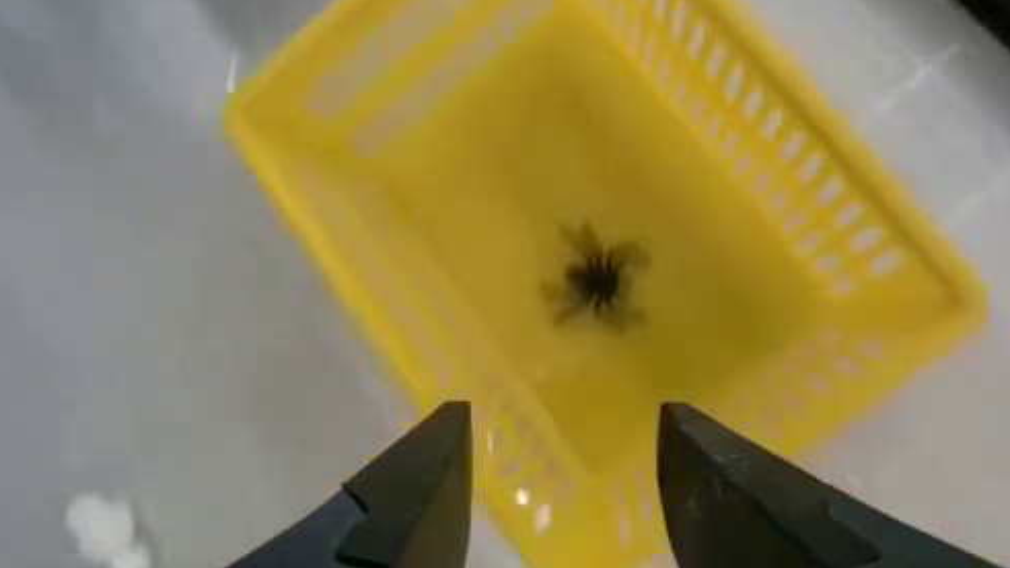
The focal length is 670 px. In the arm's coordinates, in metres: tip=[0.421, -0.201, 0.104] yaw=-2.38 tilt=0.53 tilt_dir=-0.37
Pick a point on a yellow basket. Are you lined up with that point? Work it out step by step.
Yellow basket: at (402, 231)
Going straight down, the gripper lands at: (625, 426)
Offset right in the image ≈ -0.068 m
Offset up in the image ≈ 0.061 m
Image right, in the arm's axes = (cos(yaw), sin(yaw)) = (cos(-2.38), sin(-2.38)) = (-0.724, -0.690)
Image up, in the arm's axes = (-sin(yaw), cos(yaw)) = (0.690, -0.724)
Move = offset right × image right + offset up × image up = -0.068 × (-0.724, -0.690) + 0.061 × (0.690, -0.724) = (0.091, 0.003) m
Target = tip + move = (0.421, -0.201) + (0.091, 0.003) = (0.512, -0.198) m
Distance to move = √(0.091² + 0.003²) = 0.091 m
Lined up (within 0.02 m)? 0.091 ≥ 0.02, so no
